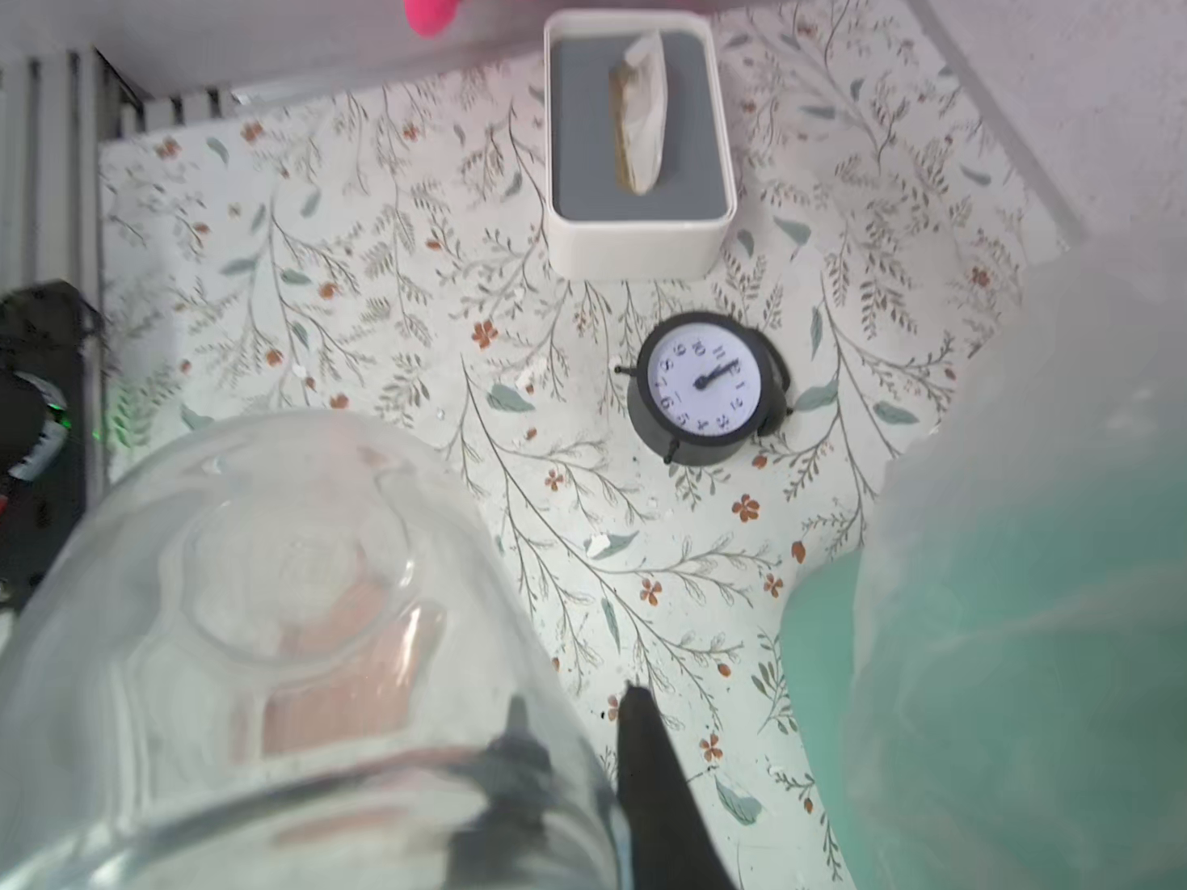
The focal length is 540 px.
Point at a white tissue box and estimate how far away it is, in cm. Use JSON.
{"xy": [618, 234], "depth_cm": 34.9}
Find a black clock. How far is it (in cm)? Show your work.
Position in the image: (710, 376)
Endpoints: (666, 320), (739, 448)
Apparent size = √((739 - 666)² + (448 - 320)²) = 147 px
True size ≈ 8.8 cm
Depth = focal length · true size / apparent size = 540 · 8.8 / 147 = 32.3 cm
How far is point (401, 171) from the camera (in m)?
0.426
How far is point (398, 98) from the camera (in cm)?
45.0
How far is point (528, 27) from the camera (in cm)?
46.8
